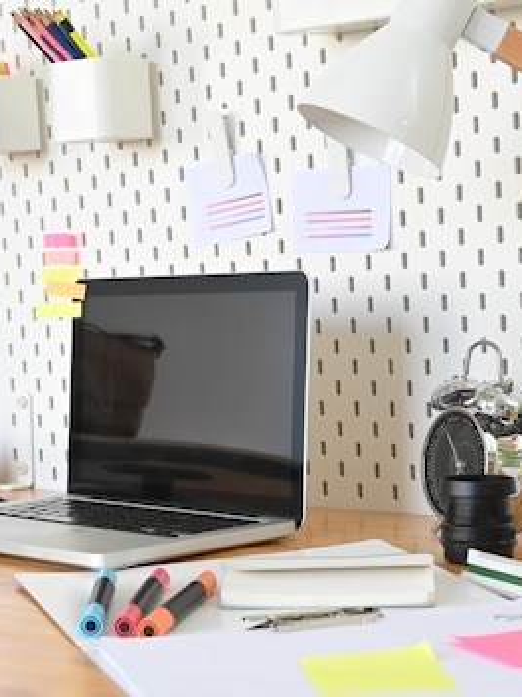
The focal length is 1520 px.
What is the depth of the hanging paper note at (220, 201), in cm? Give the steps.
Endpoints: (236, 154), (251, 237)
True size ≈ 8.6 cm
Size in the image = sqrt((251 - 236)^2 + (237 - 154)^2) = 84 px
Distance from the camera = focal length * true size / size in the image = 1520 * 8.6 / 84 = 155.6 cm
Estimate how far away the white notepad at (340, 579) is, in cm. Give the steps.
Endpoints: (219, 585), (435, 580)
True size ≈ 15.2 cm
Size in the image = sqrt((435 - 219)^2 + (585 - 580)^2) = 216 px
Distance from the camera = focal length * true size / size in the image = 1520 * 15.2 / 216 = 107.0 cm
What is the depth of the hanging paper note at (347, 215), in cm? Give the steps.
Endpoints: (291, 210), (392, 210)
True size ≈ 9.7 cm
Size in the image = 392 - 291 = 101 px
Distance from the camera = focal length * true size / size in the image = 1520 * 9.7 / 101 = 146.0 cm
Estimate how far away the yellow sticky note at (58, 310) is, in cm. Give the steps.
Endpoints: (34, 311), (81, 309)
True size ≈ 5.1 cm
Size in the image = sqrt((81 - 34)^2 + (311 - 309)^2) = 47 px
Distance from the camera = focal length * true size / size in the image = 1520 * 5.1 / 47 = 164.9 cm
